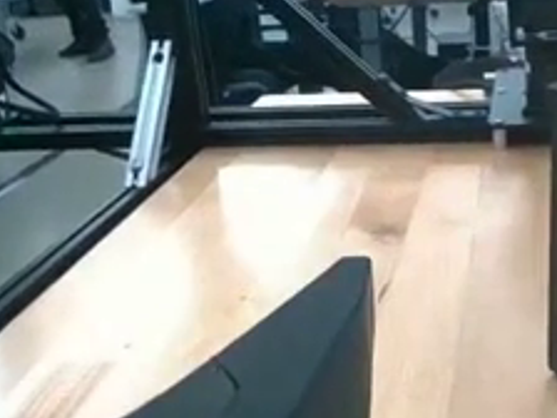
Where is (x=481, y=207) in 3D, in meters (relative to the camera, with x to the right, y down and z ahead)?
(0.139, -0.001, 0.542)

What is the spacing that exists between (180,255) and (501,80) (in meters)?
0.378

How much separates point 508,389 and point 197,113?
0.504 m

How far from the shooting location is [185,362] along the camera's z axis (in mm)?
425

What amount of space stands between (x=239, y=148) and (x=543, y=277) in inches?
13.30

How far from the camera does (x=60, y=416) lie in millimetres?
400

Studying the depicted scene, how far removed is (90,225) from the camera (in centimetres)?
61.5

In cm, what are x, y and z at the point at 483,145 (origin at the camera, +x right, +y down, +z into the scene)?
(17.1, -5.3, 65.8)

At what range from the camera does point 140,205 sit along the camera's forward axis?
662mm

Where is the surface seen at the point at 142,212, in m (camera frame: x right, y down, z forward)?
(-0.096, 0.002, 0.624)

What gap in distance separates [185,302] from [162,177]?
0.789 feet

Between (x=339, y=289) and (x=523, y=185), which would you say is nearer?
(x=339, y=289)

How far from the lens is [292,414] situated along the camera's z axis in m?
0.068

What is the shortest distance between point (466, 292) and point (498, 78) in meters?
0.379

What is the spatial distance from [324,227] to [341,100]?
283 millimetres

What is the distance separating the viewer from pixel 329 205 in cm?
57.9

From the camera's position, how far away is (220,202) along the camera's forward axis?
0.611m

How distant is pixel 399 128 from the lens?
72.2 centimetres

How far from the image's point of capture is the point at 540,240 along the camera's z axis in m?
0.491
